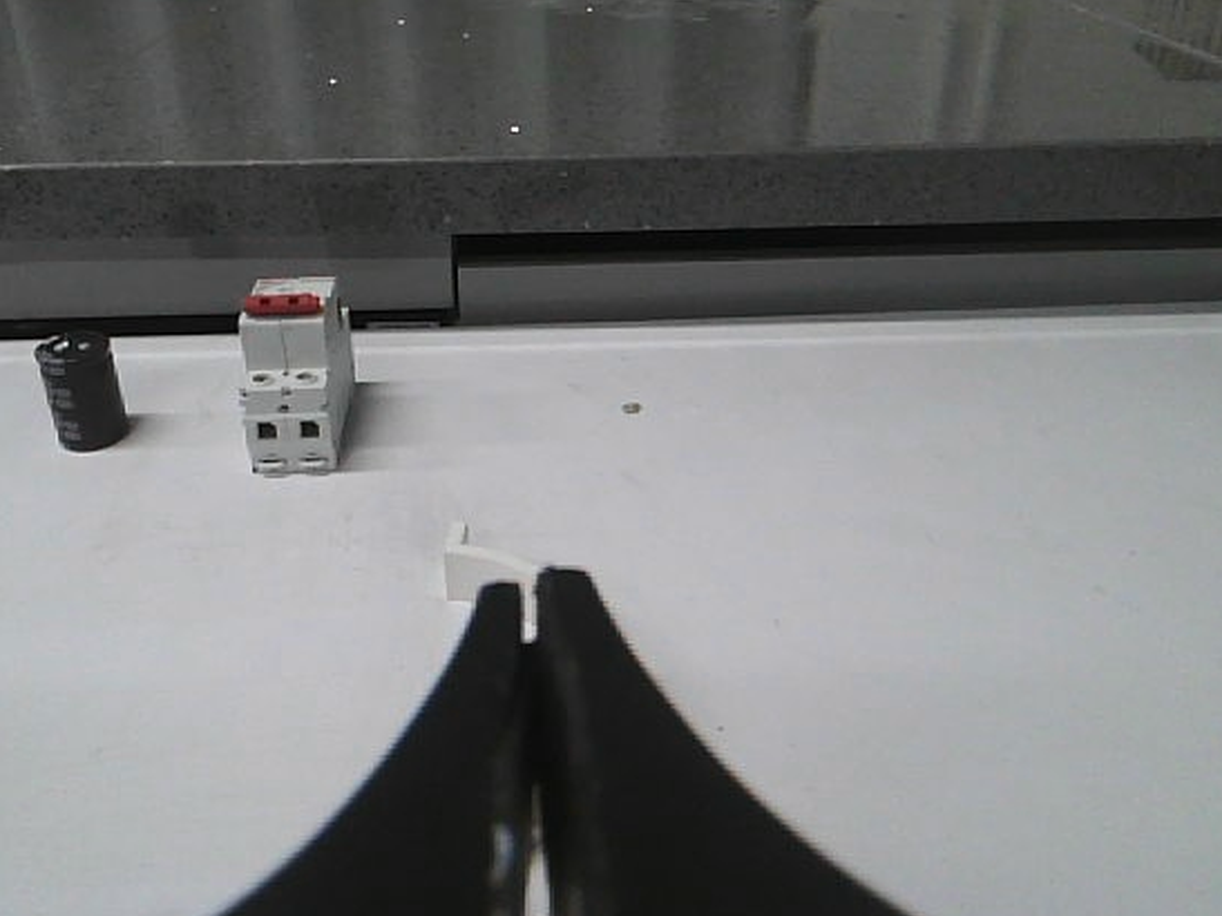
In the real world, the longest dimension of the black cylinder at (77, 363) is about 52 mm.
